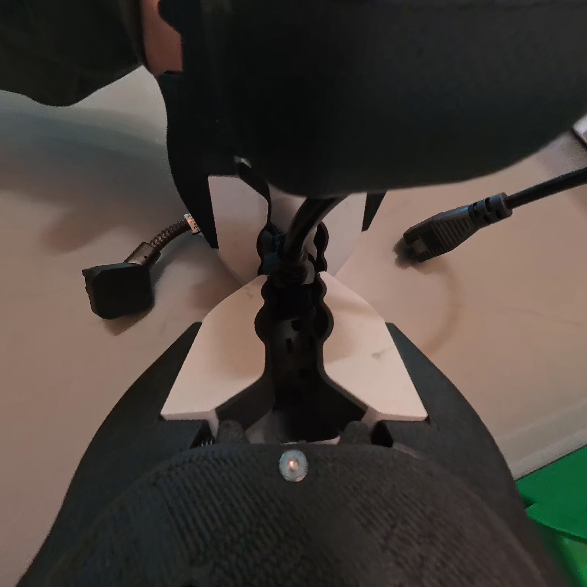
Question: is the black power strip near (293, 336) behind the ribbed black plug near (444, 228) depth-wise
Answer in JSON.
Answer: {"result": false}

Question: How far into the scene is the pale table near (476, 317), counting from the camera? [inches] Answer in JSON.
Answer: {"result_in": 8}

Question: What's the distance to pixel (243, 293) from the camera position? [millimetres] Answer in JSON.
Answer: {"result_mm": 110}

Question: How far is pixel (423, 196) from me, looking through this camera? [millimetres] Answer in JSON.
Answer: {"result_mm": 229}

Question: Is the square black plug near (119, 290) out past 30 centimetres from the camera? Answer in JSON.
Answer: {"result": false}

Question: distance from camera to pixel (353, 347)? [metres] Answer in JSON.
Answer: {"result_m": 0.08}

